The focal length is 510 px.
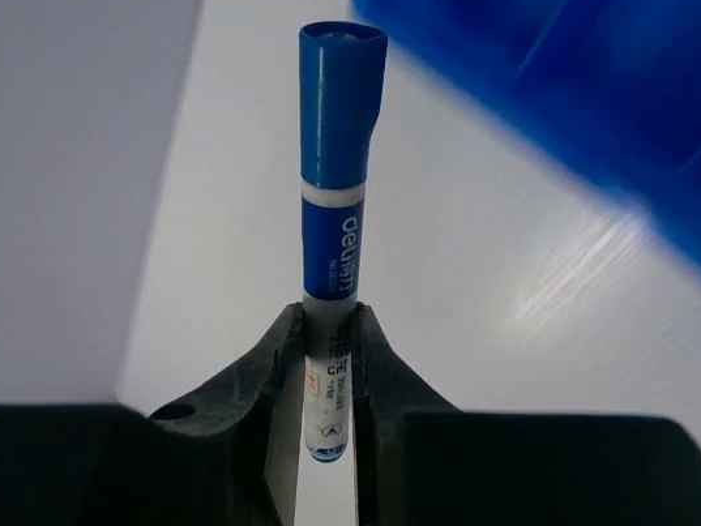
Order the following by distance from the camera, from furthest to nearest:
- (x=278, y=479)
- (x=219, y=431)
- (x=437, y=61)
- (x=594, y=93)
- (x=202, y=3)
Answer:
1. (x=202, y=3)
2. (x=594, y=93)
3. (x=437, y=61)
4. (x=278, y=479)
5. (x=219, y=431)

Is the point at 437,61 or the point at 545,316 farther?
the point at 545,316

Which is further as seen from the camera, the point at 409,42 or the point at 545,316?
the point at 545,316

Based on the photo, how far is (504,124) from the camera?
0.725ft

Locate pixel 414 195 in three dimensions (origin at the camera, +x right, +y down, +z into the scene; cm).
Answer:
(4.5, -4.8, 36.4)

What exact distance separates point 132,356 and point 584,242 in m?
0.697

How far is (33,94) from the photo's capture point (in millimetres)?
415

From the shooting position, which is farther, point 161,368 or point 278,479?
point 161,368

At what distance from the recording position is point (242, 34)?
1.389ft

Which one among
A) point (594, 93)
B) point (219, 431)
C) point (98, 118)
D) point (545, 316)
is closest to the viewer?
point (219, 431)

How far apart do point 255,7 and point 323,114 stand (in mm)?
362

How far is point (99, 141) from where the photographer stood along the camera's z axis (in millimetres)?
495

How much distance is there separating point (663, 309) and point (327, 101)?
0.865 feet

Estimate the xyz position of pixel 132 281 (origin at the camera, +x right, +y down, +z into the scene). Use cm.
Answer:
(-30.0, 2.5, 70.2)

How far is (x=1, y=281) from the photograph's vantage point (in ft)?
1.779

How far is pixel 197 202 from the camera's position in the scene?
1.783 feet

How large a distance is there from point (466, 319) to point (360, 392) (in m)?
0.295

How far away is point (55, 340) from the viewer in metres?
0.685

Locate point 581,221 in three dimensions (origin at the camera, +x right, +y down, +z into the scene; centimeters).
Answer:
(13.4, -2.4, 29.5)

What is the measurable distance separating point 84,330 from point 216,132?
15.83 inches

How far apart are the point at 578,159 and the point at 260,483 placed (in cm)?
18.5

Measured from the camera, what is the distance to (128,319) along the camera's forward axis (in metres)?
0.753

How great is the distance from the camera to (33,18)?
1.222ft
